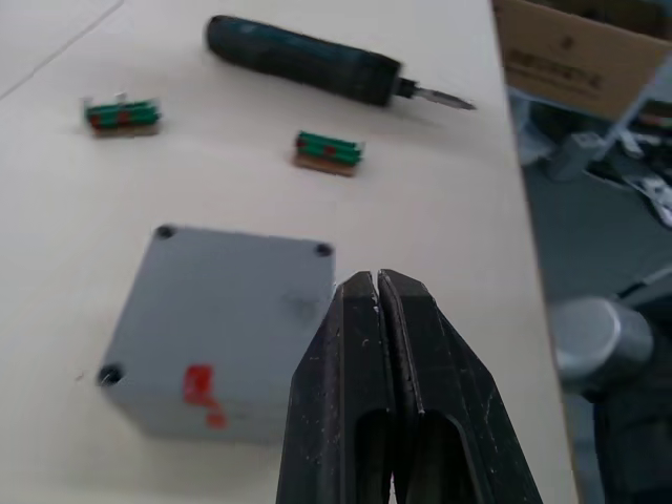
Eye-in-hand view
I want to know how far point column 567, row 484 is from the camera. Approximately 7.5 inches.
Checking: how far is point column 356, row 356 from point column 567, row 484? Approximately 7.4 inches.
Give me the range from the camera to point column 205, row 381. Approximately 5.5 inches.
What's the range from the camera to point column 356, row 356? Approximately 2.6 inches.
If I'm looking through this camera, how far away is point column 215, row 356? Approximately 5.7 inches.
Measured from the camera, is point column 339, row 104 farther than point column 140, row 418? Yes.
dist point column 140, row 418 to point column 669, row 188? Approximately 71.9 inches.
